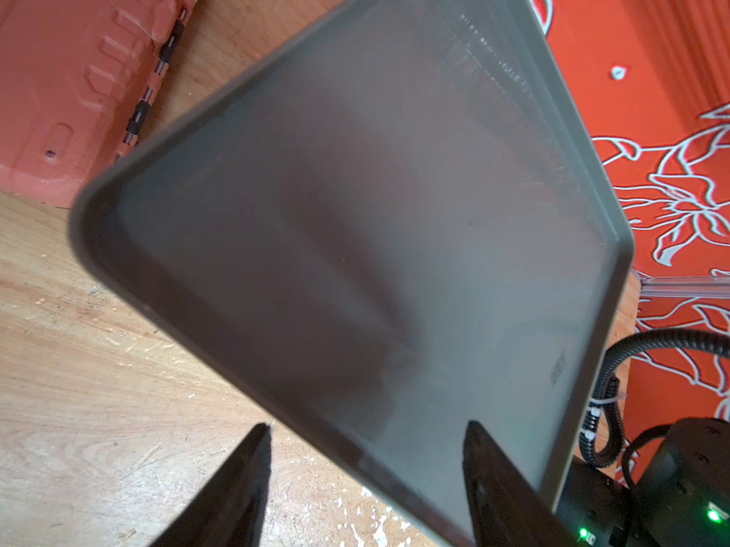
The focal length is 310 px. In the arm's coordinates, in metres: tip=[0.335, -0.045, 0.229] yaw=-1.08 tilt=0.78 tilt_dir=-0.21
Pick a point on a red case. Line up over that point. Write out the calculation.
Red case: at (18, 94)
Where the gripper would land: (360, 434)
Gap right in the image ≈ -0.130 m
Gap up in the image ≈ 0.145 m
Image right, in the arm's axes = (cos(yaw), sin(yaw)) = (cos(-1.08), sin(-1.08)) = (0.471, -0.882)
Image up, in the arm's axes = (-sin(yaw), cos(yaw)) = (0.882, 0.471)
Move = gap right × image right + gap up × image up = -0.130 × (0.471, -0.882) + 0.145 × (0.882, 0.471) = (0.067, 0.183) m
Goal = tip + move = (0.335, -0.045) + (0.067, 0.183) = (0.402, 0.138) m
Distance to move = √(0.067² + 0.183²) = 0.195 m
Lined up before moving (within 0.02 m)? 0.195 ≥ 0.02, so no
